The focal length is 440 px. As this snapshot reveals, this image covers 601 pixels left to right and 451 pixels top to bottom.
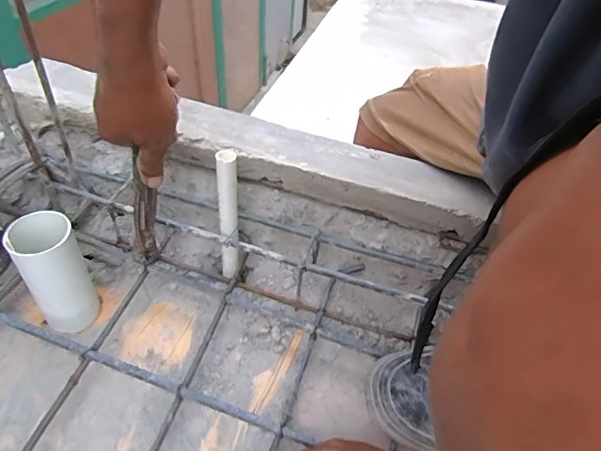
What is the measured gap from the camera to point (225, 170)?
478 millimetres

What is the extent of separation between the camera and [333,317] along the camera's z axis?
0.548 meters

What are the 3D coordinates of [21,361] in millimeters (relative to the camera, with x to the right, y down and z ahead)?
(-311, 153, 499)

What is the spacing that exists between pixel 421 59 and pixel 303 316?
6.118 feet

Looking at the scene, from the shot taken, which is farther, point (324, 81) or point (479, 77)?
point (324, 81)

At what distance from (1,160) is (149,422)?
374 mm

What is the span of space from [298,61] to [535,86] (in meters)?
1.807

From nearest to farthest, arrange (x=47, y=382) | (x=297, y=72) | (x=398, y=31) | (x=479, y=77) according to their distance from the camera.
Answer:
1. (x=47, y=382)
2. (x=479, y=77)
3. (x=297, y=72)
4. (x=398, y=31)

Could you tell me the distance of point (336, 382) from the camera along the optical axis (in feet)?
1.679

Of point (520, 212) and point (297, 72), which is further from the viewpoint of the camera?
point (297, 72)

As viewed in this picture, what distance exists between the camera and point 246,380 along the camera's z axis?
50.2cm

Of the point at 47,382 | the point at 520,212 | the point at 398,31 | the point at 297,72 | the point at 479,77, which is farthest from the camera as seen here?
the point at 398,31

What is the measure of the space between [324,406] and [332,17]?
2028mm

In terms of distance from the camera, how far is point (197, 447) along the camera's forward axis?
45.0cm

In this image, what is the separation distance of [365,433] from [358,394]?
0.157ft

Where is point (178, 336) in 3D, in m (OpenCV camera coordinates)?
(-0.146, 0.134, 0.531)

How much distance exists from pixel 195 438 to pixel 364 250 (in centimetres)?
28.0

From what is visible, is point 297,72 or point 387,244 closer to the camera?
point 387,244

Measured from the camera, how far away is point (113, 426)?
0.459 m

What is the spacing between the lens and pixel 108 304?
1.813 ft

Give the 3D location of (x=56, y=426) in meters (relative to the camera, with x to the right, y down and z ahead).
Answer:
(-0.251, 0.207, 0.459)

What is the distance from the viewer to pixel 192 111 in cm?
57.6

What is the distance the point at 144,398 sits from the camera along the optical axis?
0.480 metres
